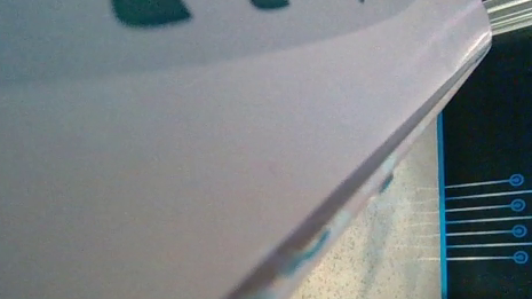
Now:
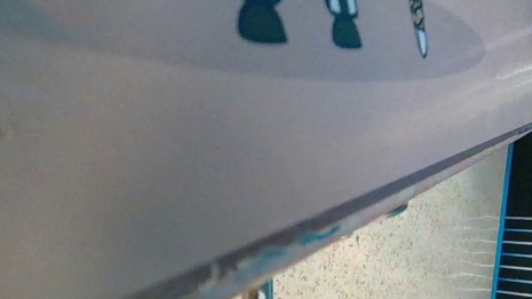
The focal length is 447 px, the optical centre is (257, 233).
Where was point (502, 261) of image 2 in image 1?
[447, 229]
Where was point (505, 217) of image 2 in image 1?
[444, 187]
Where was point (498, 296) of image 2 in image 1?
[448, 263]
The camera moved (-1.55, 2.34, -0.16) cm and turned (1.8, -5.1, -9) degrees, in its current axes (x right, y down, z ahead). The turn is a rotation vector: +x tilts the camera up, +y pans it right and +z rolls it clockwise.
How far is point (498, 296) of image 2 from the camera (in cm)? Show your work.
In image 1: (448, 263)
Lens distortion: small
With the camera's turn undone = (448, 263) rotated by (-1.8, 5.1, 9) degrees = (489, 313)
Shift in y = 313 - 296 = 17 px
Pixels from centre = 313 - 233 = 80 px
Depth = (focal length · move down - pixels from centre · move ahead) / shift = (447 · 2.34 - 80 · (-0.16)) / 17 = (1045.98 - (-12.8)) / 17 = 1058.78 / 17 = 62.3 cm
